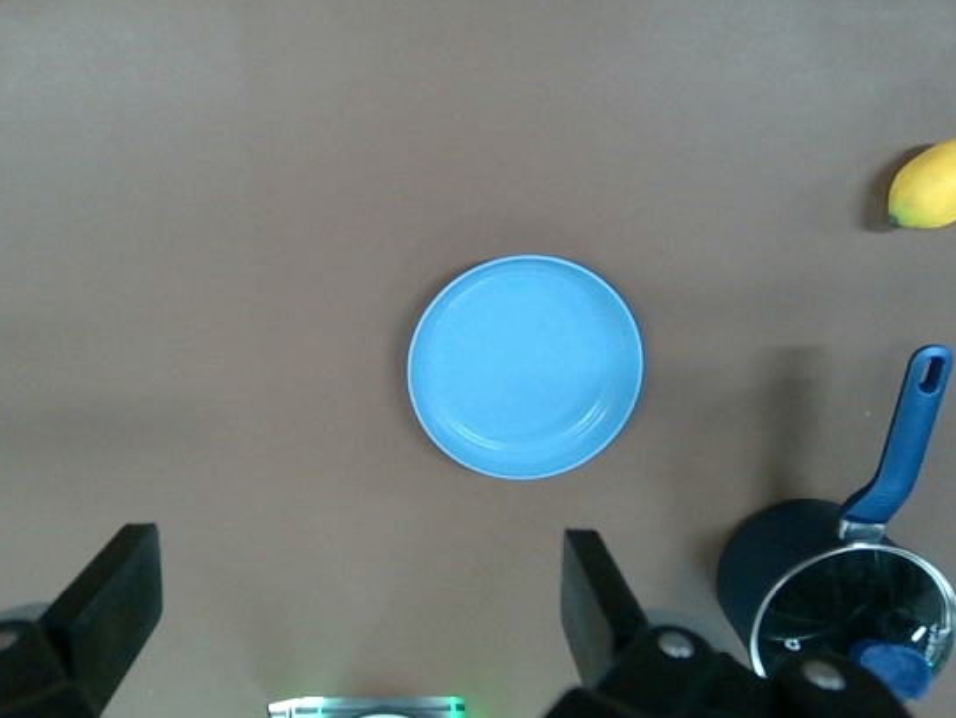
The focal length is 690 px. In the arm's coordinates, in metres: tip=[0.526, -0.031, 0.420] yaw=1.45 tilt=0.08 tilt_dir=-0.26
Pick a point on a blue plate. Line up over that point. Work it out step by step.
Blue plate: pixel (527, 366)
Where the gripper would land: (400, 268)
Offset right in the image: about 0.109 m
Offset up in the image: about -0.086 m
Image right, in the arm's axes = (cos(yaw), sin(yaw)) = (cos(1.45), sin(1.45)) = (0.121, 0.993)
Image up, in the arm's axes = (-sin(yaw), cos(yaw)) = (-0.993, 0.121)
Move = offset right * image right + offset up * image up = 0.109 * (0.121, 0.993) + (-0.086) * (-0.993, 0.121) = (0.099, 0.098) m
Goal = tip + move = (0.526, -0.031) + (0.099, 0.098) = (0.625, 0.067) m
Distance to move = sqrt(0.099^2 + 0.098^2) = 0.139 m
Lined up already (within 0.02 m)? 0.139 >= 0.02, so no
